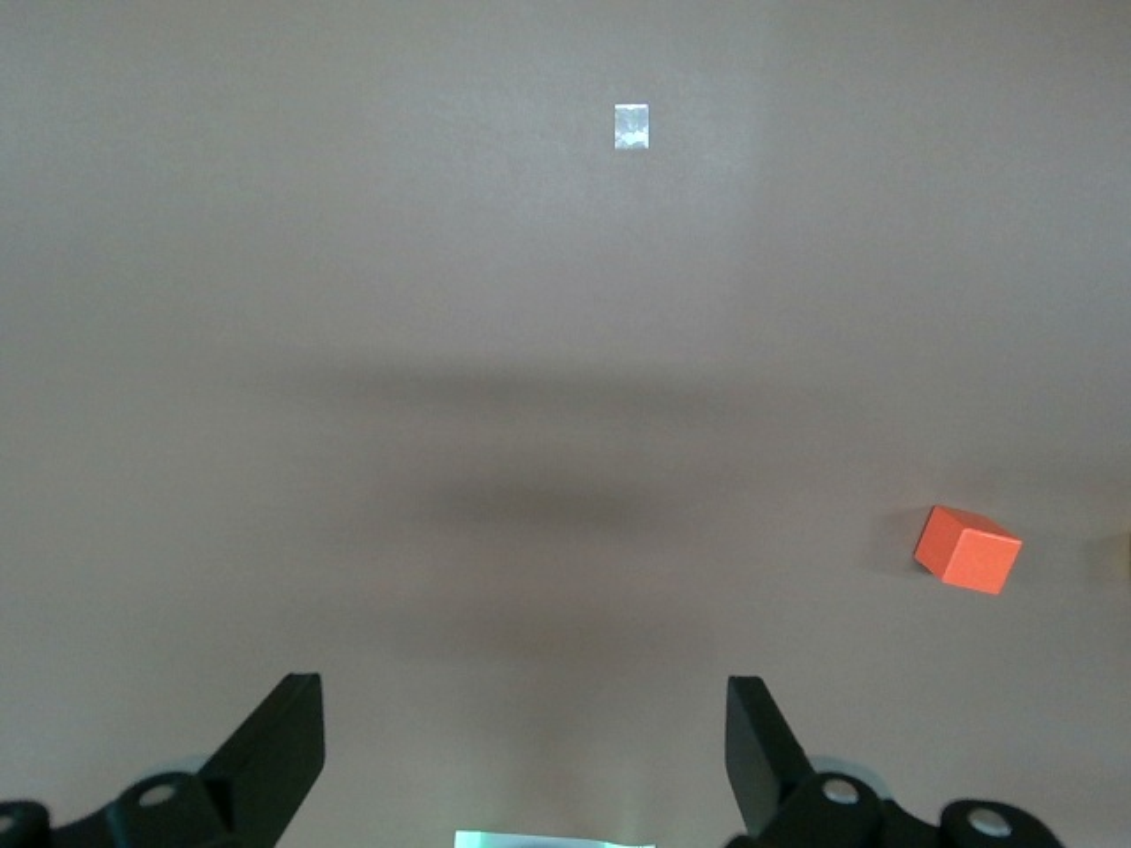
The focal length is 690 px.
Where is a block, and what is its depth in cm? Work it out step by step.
Pixel: (967, 552)
Opposite edges: (952, 583), (981, 517)
Size in the image = √((981 − 952)² + (583 − 517)²) = 72 px
Physical size ≈ 5.9 cm
Depth = focal length × physical size / size in the image = 690 × 5.9 / 72 = 56.5 cm
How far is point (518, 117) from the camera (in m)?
0.49
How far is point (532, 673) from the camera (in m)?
0.61
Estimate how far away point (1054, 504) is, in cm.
57.2
